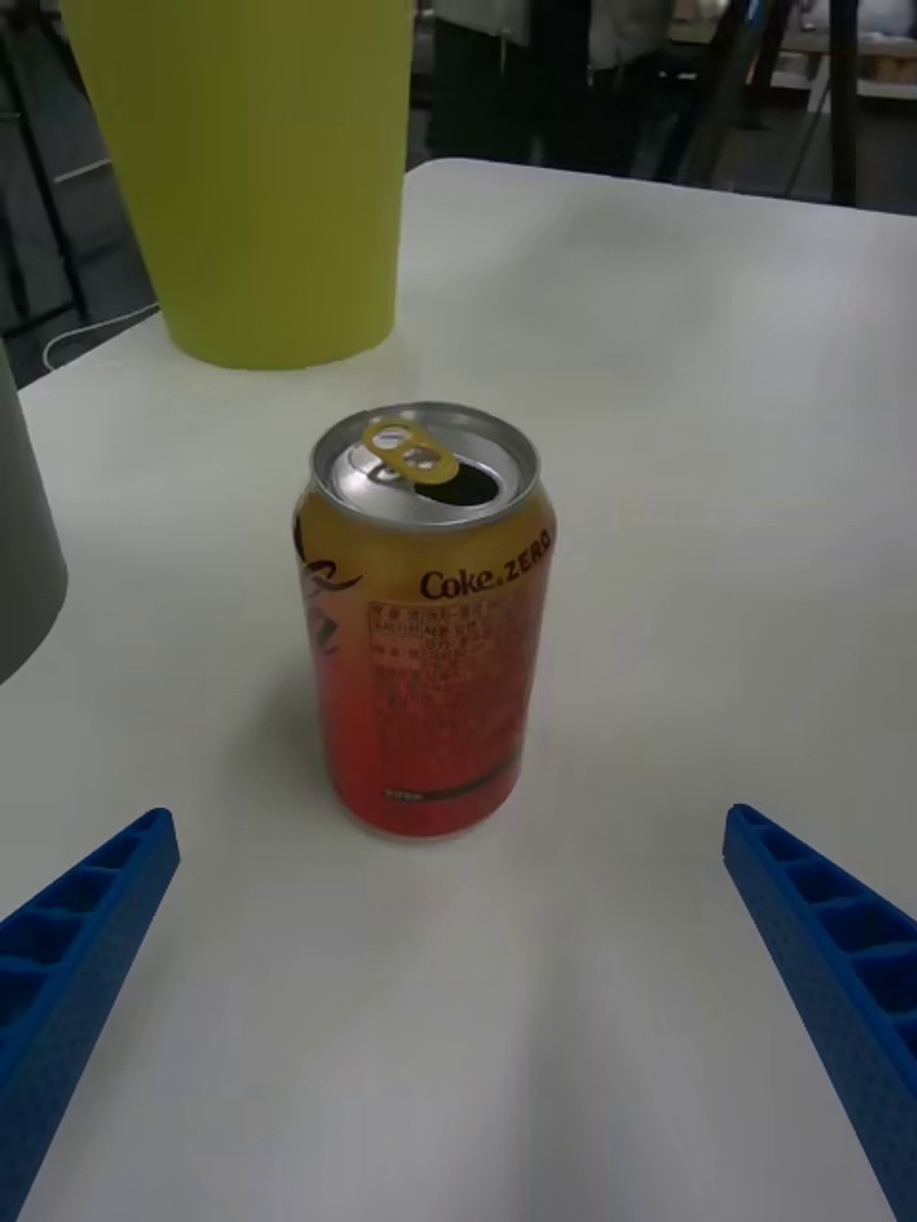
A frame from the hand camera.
Prompt: Any idea how wide the can is? Report lengths in centimeters. Tell me briefly.
Response: Somewhere near 5.9 centimetres.

Prompt: Tell me how long the can is, end to end. Report lengths in centimeters. Tell me briefly.
Response: Roughly 12.8 centimetres at its longest.

Prompt: Tell me the distance from the camera to the can. Report lengths in centimeters. Tell me briefly.
Response: Roughly 16.3 centimetres from the viewpoint.

